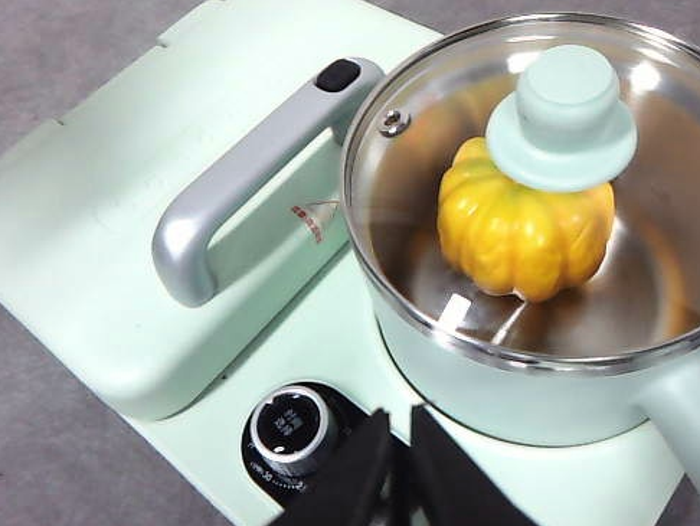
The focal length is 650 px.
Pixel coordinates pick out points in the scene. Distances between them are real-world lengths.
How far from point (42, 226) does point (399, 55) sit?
0.666 feet

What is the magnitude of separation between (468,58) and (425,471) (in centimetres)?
22.0

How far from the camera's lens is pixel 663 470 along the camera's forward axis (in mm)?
253

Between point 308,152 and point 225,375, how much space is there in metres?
0.112

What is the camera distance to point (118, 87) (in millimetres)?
387

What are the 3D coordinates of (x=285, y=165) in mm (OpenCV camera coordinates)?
(-28, -43, 288)

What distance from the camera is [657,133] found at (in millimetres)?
255

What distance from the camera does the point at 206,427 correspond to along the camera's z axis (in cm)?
29.5

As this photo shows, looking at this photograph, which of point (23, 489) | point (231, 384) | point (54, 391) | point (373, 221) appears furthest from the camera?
point (54, 391)

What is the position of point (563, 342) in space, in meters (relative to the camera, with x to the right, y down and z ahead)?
(0.096, 0.036, 0.284)

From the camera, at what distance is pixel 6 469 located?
14.26 inches

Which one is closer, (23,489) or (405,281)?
(405,281)

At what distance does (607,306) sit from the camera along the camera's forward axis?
28.5cm

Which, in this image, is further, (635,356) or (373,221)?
(373,221)

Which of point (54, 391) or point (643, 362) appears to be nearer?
point (643, 362)

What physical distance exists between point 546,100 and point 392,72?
8.6cm

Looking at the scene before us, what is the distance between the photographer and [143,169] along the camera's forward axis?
0.342 m

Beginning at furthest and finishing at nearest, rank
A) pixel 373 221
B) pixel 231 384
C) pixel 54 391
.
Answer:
1. pixel 54 391
2. pixel 231 384
3. pixel 373 221

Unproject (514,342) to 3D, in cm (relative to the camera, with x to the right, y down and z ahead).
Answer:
(7.4, 3.6, 28.8)

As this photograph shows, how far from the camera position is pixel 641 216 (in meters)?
0.276

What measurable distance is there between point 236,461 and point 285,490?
2.6 centimetres

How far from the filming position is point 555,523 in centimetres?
24.9

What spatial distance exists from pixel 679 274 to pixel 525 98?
0.375ft
